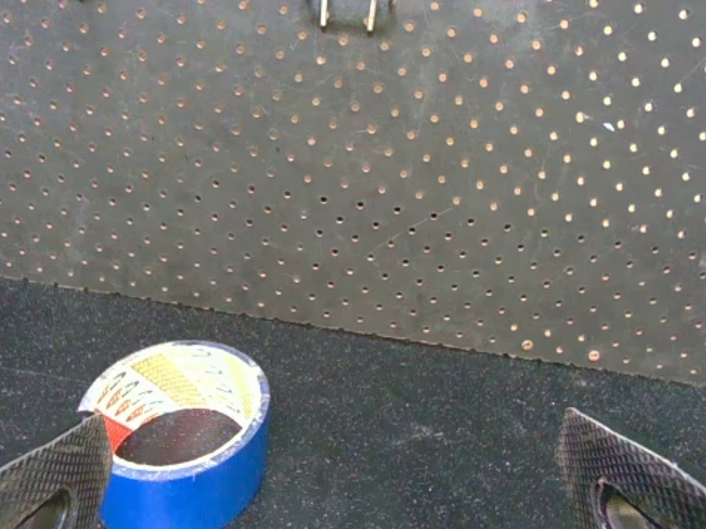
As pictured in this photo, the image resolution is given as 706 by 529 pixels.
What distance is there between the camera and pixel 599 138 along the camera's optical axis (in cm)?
31.1

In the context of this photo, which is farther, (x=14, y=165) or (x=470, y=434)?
(x=14, y=165)

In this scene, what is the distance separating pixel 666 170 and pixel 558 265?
0.09 meters

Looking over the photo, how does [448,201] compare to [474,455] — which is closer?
[474,455]

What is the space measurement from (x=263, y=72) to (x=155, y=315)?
19.7 cm

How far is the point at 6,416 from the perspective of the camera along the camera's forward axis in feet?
0.89

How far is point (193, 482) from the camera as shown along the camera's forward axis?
0.683ft

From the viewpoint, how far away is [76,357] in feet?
1.04

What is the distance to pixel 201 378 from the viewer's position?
0.28m

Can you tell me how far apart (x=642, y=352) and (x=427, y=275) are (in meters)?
0.17

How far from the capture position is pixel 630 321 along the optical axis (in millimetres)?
362

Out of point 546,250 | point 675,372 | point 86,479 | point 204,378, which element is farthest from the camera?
point 675,372

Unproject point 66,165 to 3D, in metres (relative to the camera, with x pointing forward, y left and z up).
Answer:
(0.343, 0.207, 0.071)

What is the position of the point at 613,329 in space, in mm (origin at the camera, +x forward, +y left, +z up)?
(366, -192, -48)

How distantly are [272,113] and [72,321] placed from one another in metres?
0.21

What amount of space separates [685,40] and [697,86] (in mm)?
28

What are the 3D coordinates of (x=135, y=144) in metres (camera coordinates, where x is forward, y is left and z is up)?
(0.333, 0.151, 0.083)

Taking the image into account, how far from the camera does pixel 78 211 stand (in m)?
0.36

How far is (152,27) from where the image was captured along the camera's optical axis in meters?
0.30

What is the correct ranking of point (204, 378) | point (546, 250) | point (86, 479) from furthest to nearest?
1. point (546, 250)
2. point (204, 378)
3. point (86, 479)

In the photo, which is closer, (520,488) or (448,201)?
(520,488)

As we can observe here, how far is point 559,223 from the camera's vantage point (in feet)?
1.10

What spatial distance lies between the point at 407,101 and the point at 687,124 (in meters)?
0.17
